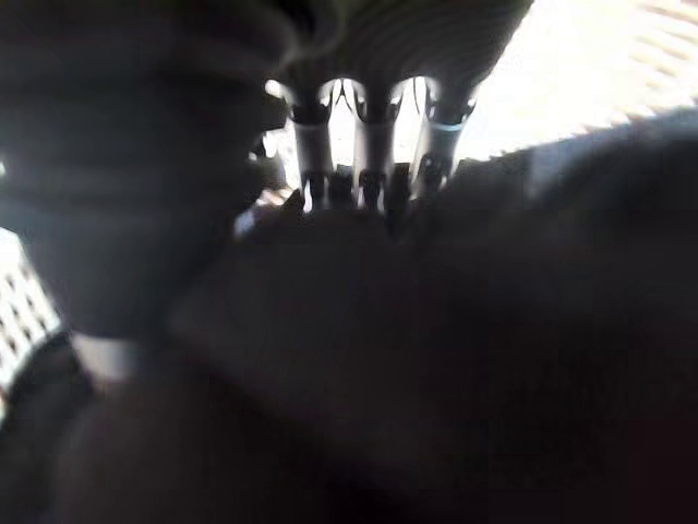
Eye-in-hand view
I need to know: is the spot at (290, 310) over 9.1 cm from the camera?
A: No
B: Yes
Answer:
A
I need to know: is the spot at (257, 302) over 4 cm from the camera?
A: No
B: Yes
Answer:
B
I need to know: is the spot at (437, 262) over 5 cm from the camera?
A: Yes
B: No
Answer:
A
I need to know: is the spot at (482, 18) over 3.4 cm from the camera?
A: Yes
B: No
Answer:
A
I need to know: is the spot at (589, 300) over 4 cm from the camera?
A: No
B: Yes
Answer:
B
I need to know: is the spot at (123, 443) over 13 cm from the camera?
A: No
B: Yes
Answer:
A
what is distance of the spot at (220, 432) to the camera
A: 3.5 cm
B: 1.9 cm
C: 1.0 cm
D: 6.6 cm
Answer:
D
